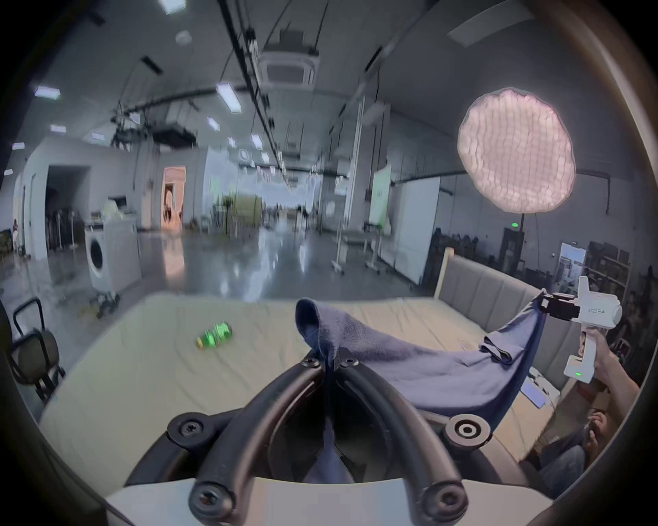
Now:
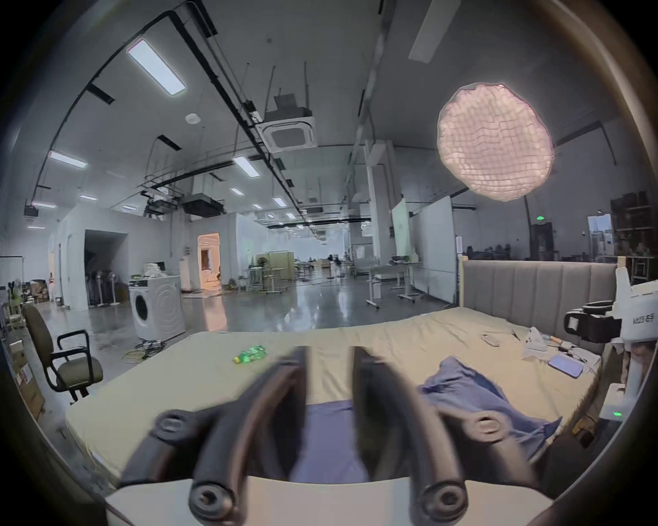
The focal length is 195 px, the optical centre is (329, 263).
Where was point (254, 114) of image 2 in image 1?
[252, 43]
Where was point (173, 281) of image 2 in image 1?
[131, 224]
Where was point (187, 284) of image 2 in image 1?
[147, 221]
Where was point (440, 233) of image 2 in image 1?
[420, 211]
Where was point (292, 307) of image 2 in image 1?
[253, 256]
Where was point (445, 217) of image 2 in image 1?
[429, 199]
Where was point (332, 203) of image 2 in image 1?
[311, 153]
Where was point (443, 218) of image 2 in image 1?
[426, 198]
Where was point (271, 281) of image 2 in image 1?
[235, 225]
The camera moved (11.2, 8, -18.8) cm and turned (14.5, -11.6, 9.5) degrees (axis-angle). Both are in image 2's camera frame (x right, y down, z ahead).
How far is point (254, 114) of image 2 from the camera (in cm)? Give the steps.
In image 1: (252, 43)
Lens distortion: too large to triangulate
Depth by eye ≈ 416.3 cm
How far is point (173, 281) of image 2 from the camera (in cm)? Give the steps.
In image 1: (131, 224)
Lens distortion: too large to triangulate
Depth by eye ≈ 213.7 cm
